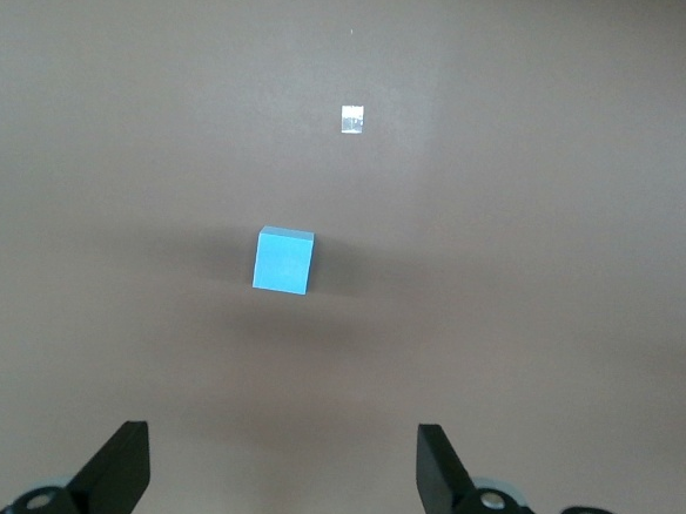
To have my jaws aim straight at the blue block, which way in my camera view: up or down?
In the wrist camera image, pointing straight at the blue block requires the gripper to move up.
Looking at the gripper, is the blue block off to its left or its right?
Measured against the claw, the blue block lies left.
